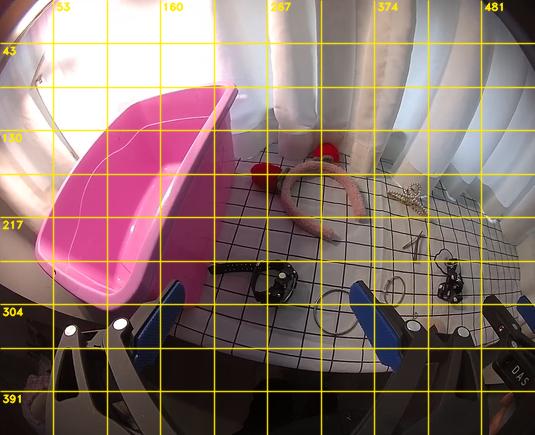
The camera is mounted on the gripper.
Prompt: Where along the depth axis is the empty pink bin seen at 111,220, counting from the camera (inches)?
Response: 12.1 inches, roughly.

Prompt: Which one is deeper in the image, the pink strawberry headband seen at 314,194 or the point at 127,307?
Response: It would be the pink strawberry headband seen at 314,194.

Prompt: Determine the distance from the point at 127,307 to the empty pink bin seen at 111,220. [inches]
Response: Approximately 11.0 inches.

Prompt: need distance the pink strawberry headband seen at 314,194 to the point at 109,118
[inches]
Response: I get 23.3 inches.

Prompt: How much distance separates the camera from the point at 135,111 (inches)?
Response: Depth: 12.2 inches.

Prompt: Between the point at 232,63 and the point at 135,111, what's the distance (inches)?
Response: 8.7 inches

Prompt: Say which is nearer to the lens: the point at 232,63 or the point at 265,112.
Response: The point at 232,63 is closest.

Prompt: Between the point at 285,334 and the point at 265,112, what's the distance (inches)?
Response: roughly 16.6 inches

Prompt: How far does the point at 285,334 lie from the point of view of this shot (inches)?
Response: It's 10.4 inches away.

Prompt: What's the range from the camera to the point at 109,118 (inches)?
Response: It's roughly 15.6 inches from the lens.

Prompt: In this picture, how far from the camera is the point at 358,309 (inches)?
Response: About 3.8 inches.

